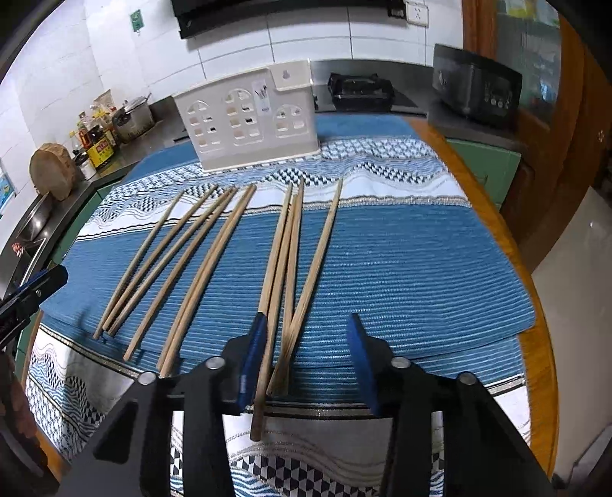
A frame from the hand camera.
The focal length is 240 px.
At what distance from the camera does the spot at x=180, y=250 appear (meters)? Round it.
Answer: 0.24 m.
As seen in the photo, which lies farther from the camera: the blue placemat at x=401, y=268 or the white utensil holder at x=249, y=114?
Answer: The white utensil holder.
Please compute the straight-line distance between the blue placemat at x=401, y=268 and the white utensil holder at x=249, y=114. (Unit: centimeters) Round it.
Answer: 26 cm.
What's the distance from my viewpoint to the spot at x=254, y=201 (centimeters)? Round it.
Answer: 27 cm.
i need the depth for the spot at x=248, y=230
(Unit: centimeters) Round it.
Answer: 24 cm.
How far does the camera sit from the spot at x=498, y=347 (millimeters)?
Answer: 132 mm.
